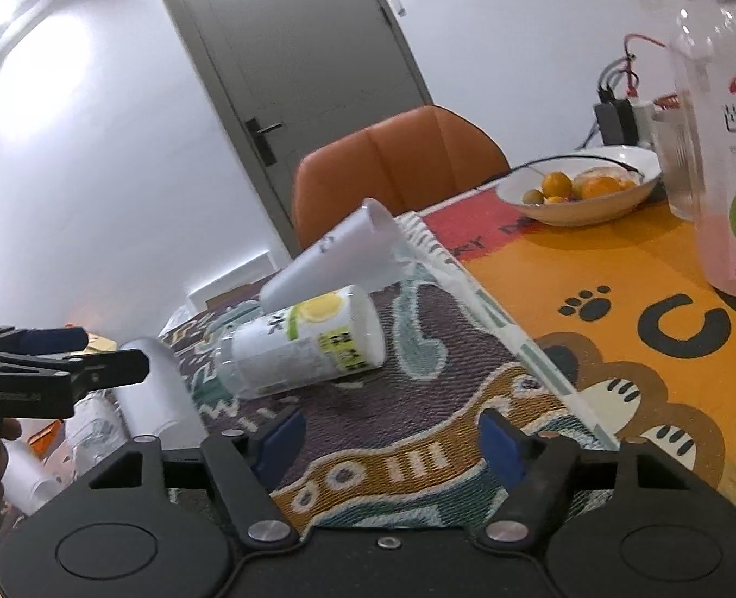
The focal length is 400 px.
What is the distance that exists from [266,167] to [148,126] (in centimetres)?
59.7

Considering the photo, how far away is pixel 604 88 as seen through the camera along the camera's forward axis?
0.406 m

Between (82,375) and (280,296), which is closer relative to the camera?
(82,375)

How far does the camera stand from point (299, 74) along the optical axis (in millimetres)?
1535

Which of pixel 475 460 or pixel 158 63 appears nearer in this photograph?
pixel 475 460

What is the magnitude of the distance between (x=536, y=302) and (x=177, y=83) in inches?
70.43

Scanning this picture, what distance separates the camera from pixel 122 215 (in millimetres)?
1620

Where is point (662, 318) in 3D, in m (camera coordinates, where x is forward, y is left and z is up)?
(0.214, -0.191, -0.010)

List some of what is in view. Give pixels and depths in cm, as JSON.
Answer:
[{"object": "orange chair", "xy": [400, 160], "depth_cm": 84.7}, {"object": "fruit bowl", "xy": [579, 187], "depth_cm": 38.1}, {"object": "cup", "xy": [340, 258], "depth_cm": 36.5}, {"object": "lemon bottle", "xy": [304, 350], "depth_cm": 27.1}]

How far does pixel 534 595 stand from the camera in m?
0.039

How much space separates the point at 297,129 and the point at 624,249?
1579 millimetres

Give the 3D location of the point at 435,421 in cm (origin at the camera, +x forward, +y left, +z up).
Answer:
(22.0, -3.8, -6.9)

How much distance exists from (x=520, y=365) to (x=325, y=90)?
1.682 meters

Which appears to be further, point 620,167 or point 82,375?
point 620,167

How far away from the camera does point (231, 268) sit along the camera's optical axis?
1799 mm

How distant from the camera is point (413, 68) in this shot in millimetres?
1587

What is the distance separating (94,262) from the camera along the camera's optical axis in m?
1.665

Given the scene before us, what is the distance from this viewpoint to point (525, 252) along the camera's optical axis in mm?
368
